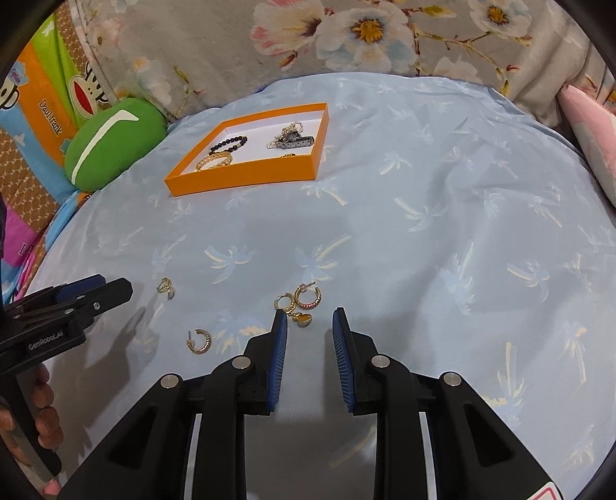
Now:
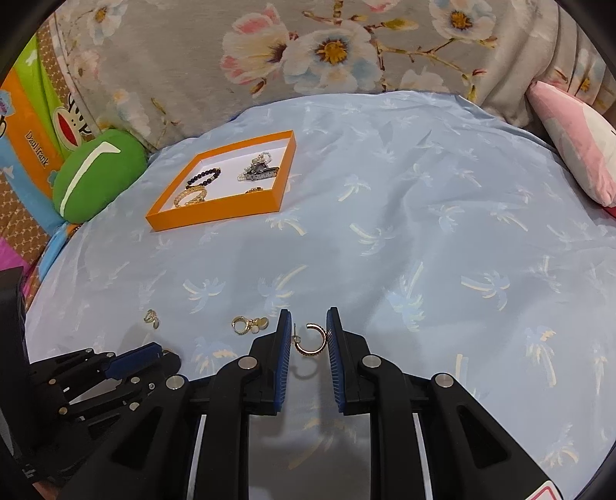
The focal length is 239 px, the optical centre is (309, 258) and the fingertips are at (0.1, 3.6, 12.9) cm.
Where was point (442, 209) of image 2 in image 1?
[485, 194]
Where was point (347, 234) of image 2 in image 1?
[392, 208]
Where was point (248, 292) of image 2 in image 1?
[283, 261]
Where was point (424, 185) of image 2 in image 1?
[465, 168]
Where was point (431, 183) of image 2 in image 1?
[471, 167]
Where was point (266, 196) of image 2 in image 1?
[304, 161]
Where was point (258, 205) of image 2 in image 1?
[293, 172]
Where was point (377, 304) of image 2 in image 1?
[430, 282]
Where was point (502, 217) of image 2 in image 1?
[539, 211]
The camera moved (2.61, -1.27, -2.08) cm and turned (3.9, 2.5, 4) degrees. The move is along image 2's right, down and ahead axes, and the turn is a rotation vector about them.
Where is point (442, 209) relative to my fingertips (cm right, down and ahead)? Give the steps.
In image 1: (485, 194)
Lens distortion: too large to triangulate
Depth by eye ~ 22.1 cm
Right of the camera ~ 14.0 cm
Down from the camera ~ -5.2 cm
From the fingertips = (right, down, depth) - fingertips = (14.0, -5.2, 22.1) - (0.1, 3.6, 12.9) = (13.9, -8.8, 9.2) cm
Between the fingers? no
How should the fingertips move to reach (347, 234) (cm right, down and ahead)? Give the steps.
In image 1: (392, 208)
Lens distortion: too large to triangulate
Depth by eye ~ 23.0 cm
Right of the camera = (x - centre x) * depth / focal length = (347 - 309) * 23.0 / 239 = 3.7 cm
Down from the camera = (y - centre y) * depth / focal length = (234 - 258) * 23.0 / 239 = -2.3 cm
From the fingertips = (right, down, depth) - fingertips = (3.7, -2.3, 23.0) - (0.1, 3.6, 12.9) = (3.6, -5.9, 10.1) cm
Between the fingers? no
